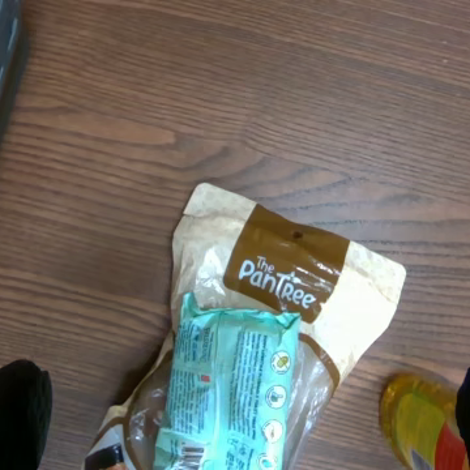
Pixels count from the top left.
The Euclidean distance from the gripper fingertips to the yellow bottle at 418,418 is 20.5 centimeters.
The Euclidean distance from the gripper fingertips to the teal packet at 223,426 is 16.8 centimeters.
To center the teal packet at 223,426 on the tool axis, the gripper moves 1.3 centimeters to the left and 13.4 centimeters down.
